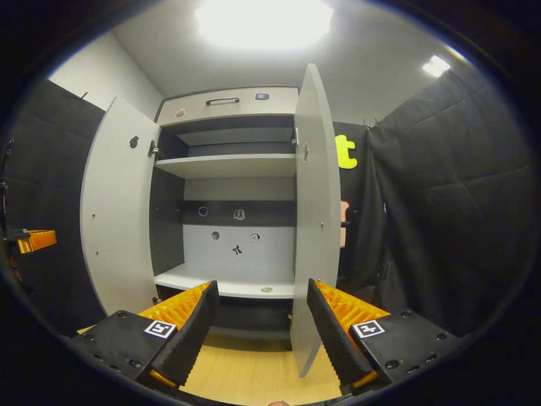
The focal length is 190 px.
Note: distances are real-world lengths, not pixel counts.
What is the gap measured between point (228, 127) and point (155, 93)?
1.821 m

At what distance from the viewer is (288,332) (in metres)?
0.465

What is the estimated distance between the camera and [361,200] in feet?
3.489

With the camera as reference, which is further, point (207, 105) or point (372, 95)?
point (372, 95)

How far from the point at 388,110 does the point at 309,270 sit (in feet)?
5.023

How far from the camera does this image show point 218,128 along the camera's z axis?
0.585 meters

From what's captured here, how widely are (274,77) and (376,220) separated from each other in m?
1.638

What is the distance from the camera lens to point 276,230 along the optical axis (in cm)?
78.1

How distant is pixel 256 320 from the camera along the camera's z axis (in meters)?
0.539

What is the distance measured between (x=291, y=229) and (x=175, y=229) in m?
0.499

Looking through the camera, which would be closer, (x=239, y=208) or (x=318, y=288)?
(x=318, y=288)

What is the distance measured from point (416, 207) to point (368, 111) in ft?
3.304

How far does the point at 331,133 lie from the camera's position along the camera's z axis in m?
0.232

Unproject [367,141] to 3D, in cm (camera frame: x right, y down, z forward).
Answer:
(70.5, -50.8, 110.9)

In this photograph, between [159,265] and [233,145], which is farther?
[233,145]

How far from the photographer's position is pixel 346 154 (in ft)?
3.648

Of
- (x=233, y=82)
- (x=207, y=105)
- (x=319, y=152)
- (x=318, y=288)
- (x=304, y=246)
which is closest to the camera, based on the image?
(x=318, y=288)

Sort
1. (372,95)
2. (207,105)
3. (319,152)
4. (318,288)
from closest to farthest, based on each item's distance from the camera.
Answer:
1. (318,288)
2. (319,152)
3. (207,105)
4. (372,95)

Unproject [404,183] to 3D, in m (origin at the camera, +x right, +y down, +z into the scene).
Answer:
(0.715, -0.121, 0.766)

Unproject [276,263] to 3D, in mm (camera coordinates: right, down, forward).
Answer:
(28, 304, 763)

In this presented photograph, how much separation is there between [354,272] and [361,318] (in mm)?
1111

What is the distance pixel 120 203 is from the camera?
0.351 m

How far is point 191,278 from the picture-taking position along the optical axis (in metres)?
0.551
